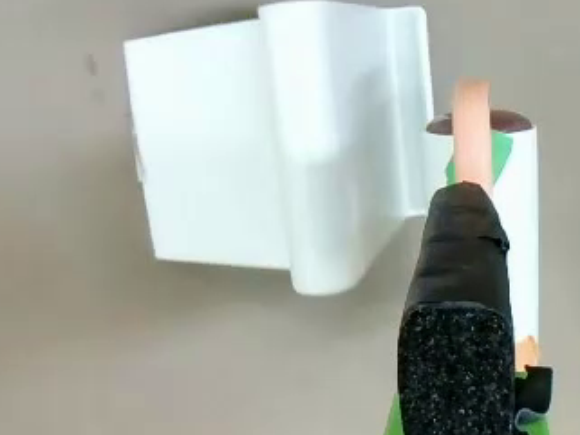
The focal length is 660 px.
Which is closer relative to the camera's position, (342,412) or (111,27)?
(111,27)

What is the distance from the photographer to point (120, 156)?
0.997 ft

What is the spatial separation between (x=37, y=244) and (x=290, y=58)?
16.0 centimetres

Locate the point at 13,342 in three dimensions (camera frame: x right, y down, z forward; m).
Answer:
(-0.142, 0.062, 0.309)

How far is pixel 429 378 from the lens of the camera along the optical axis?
10.0 cm

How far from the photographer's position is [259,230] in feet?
0.88

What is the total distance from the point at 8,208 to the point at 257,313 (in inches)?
5.38

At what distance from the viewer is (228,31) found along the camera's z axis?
25.1 cm

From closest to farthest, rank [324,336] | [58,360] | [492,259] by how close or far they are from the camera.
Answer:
[492,259] → [58,360] → [324,336]

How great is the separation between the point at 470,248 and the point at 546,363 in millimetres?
311

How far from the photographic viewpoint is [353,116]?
24.8cm

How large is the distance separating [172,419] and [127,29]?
20.0cm

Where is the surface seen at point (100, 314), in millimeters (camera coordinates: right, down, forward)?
(-96, 48, 318)

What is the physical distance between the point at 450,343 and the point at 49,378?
0.27 m

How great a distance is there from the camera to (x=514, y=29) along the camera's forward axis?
0.34 metres

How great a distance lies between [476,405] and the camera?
98 millimetres

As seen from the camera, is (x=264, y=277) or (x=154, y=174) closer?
(x=154, y=174)

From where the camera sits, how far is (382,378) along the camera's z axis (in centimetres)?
36.6

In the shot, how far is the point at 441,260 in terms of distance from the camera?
120 mm

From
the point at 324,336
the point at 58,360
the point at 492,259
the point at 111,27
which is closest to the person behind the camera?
the point at 492,259

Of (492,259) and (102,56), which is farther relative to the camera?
(102,56)

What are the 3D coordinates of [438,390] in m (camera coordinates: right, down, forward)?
(0.023, 0.028, 0.100)

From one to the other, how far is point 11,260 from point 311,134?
0.17m
